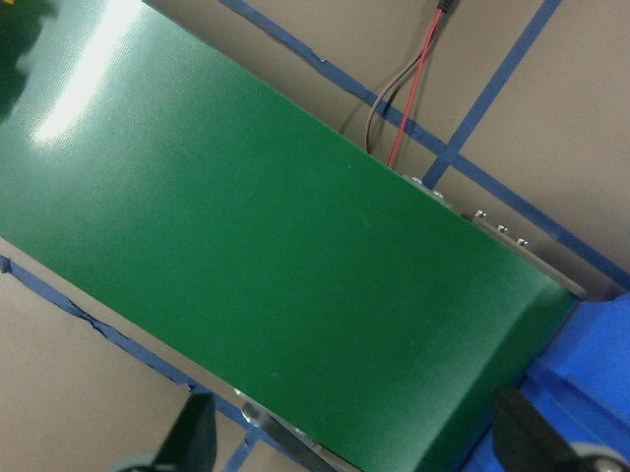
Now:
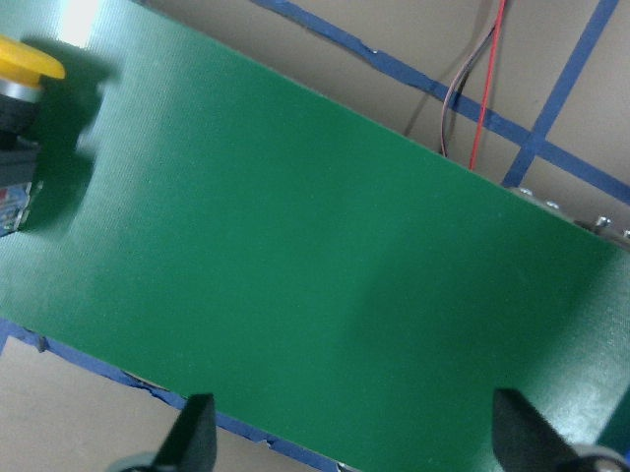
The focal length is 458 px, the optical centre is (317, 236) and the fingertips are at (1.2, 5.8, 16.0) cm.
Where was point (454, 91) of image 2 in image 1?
[383, 101]
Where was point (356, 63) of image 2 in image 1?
[306, 67]
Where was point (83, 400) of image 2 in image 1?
[30, 323]
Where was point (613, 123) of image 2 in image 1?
[518, 147]
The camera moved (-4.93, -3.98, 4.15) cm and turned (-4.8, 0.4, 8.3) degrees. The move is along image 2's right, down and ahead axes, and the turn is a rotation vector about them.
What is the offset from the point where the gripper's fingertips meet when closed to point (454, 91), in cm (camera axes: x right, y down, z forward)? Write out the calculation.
Same point in image 1: (383, 101)
Lens distortion: small
Corrected for the turn = (383, 101) rotated by (4.8, -0.4, -8.3) degrees = (358, 50)
Disparity in x = 358 - 454 = -96 px
Pixels from centre = 358 - 317 = 41 px
Depth = (focal length * move right - pixels from centre * move ahead) / disparity = (458 * (-4.93) - 41 * 4.15) / (-96) = (-2257.94 - 170.15) / (-96) = -2428.09 / (-96) = 25.3 cm
Right of the camera = (x - centre x) * depth / focal length = (454 - 317) * 25.3 / 458 = 7.6 cm
Down from the camera = (y - centre y) * depth / focal length = (91 - 236) * 25.3 / 458 = -8.0 cm
Offset = (right, down, depth) - fingertips = (7.6, -8.0, 25.3) - (1.2, 5.8, 16.0) = (6.4, -13.8, 9.3) cm
If I closed now, would that point be between the fingertips? no
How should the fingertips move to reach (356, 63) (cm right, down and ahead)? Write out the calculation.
Same point in image 1: (306, 67)
Lens distortion: small
Corrected for the turn = (306, 67) rotated by (4.8, -0.4, -8.3) degrees = (274, 26)
Disparity in x = 274 - 356 = -82 px
Pixels from centre = 274 - 317 = -43 px
Depth = (focal length * move right - pixels from centre * move ahead) / disparity = (458 * (-4.93) - (-43) * 4.15) / (-82) = (-2257.94 - (-178.45)) / (-82) = -2079.49 / (-82) = 25.4 cm
Right of the camera = (x - centre x) * depth / focal length = (356 - 317) * 25.4 / 458 = 2.2 cm
Down from the camera = (y - centre y) * depth / focal length = (63 - 236) * 25.4 / 458 = -9.6 cm
Offset = (right, down, depth) - fingertips = (2.2, -9.6, 25.4) - (1.2, 5.8, 16.0) = (1.0, -15.4, 9.4) cm
If I closed now, would that point be between the fingertips? no
